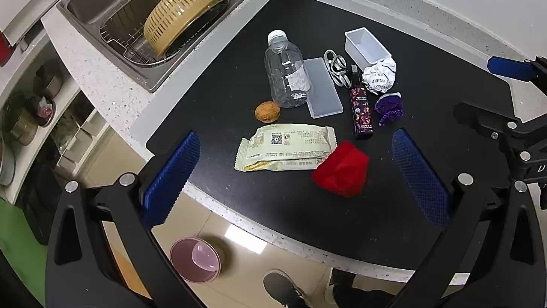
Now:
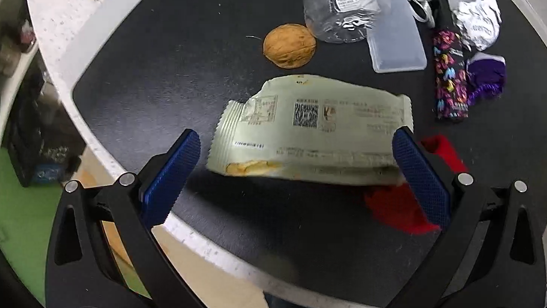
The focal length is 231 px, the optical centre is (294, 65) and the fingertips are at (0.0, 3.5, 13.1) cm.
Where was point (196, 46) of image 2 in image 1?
[222, 117]
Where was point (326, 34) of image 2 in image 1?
[283, 104]
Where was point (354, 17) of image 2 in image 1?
[296, 94]
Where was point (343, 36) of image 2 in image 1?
[292, 103]
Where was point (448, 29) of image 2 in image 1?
[355, 87]
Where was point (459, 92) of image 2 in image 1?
[363, 119]
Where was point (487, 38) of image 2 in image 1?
[383, 84]
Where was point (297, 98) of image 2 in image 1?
[272, 132]
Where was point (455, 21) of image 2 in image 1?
[362, 80]
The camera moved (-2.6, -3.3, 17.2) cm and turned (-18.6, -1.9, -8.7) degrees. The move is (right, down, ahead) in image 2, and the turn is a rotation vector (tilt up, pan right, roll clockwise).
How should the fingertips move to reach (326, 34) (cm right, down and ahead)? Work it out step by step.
In image 1: (283, 104)
Lens distortion: small
With the camera's turn undone = (283, 104) rotated by (18.6, 1.9, 8.7) degrees = (291, 27)
Parallax in x = 291 - 326 = -35 px
Pixels from centre = 291 - 294 = -3 px
Depth = (focal length * move right - pixels from centre * move ahead) / parallax = (231 * (-2.6) - (-3) * 17.2) / (-35) = (-600.6 - (-51.6)) / (-35) = -549 / (-35) = 15.7 cm
Right of the camera = (x - centre x) * depth / focal length = (326 - 294) * 15.7 / 231 = 2.2 cm
Down from the camera = (y - centre y) * depth / focal length = (34 - 65) * 15.7 / 231 = -2.1 cm
Offset = (right, down, depth) - fingertips = (2.2, -2.1, 15.7) - (0.0, 3.5, 13.1) = (2.2, -5.6, 2.6) cm
If I closed now, would that point be between the fingertips? no
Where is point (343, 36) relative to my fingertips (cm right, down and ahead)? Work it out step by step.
In image 1: (292, 103)
Lens distortion: small
With the camera's turn undone = (292, 103) rotated by (18.6, 1.9, 8.7) degrees = (300, 27)
Parallax in x = 300 - 343 = -43 px
Pixels from centre = 300 - 294 = 6 px
Depth = (focal length * move right - pixels from centre * move ahead) / parallax = (231 * (-2.6) - 6 * 17.2) / (-43) = (-600.6 - 103.2) / (-43) = -703.8 / (-43) = 16.4 cm
Right of the camera = (x - centre x) * depth / focal length = (343 - 294) * 16.4 / 231 = 3.5 cm
Down from the camera = (y - centre y) * depth / focal length = (36 - 65) * 16.4 / 231 = -2.1 cm
Offset = (right, down, depth) - fingertips = (3.5, -2.1, 16.4) - (0.0, 3.5, 13.1) = (3.5, -5.6, 3.3) cm
If I closed now, would that point be between the fingertips? no
